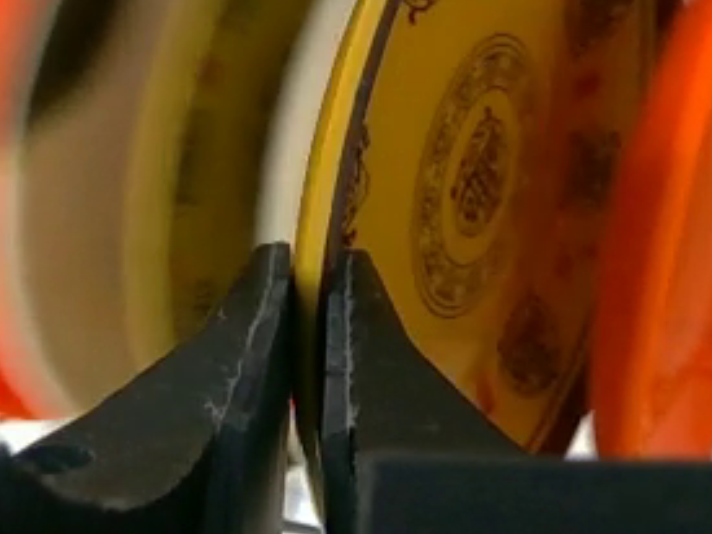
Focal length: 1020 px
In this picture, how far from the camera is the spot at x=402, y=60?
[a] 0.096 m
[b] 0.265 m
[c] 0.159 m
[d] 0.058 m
[c] 0.159 m
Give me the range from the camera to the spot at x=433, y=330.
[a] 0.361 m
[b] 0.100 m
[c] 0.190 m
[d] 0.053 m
[c] 0.190 m
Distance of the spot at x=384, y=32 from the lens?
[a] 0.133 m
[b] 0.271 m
[a] 0.133 m
